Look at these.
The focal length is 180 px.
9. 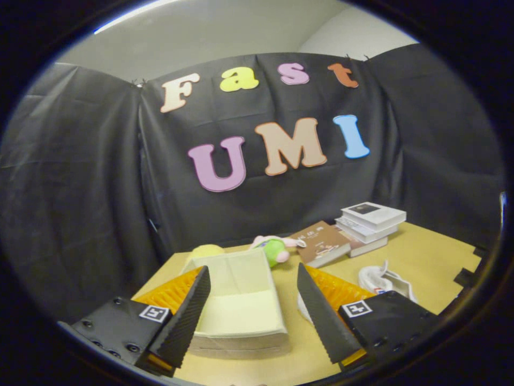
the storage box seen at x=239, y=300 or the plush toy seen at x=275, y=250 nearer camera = the storage box
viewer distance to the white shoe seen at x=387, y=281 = 24 centimetres
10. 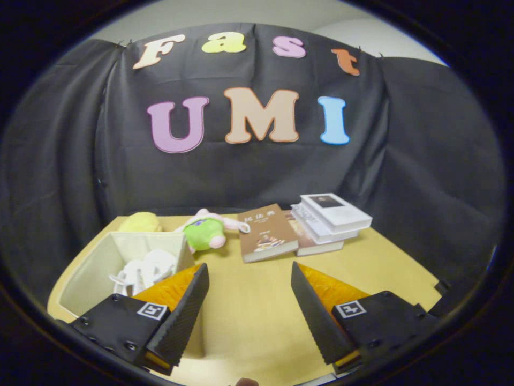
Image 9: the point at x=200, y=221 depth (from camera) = 95 centimetres
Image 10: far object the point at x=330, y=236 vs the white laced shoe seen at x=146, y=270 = the point at x=330, y=236
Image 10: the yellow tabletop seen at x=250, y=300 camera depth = 33 centimetres
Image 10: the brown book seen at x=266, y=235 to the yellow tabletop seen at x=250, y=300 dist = 23 centimetres
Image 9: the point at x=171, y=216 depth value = 92 centimetres
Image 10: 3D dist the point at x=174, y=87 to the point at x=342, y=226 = 98 centimetres
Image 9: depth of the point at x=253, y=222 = 95 centimetres
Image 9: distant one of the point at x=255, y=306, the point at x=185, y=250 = the point at x=185, y=250
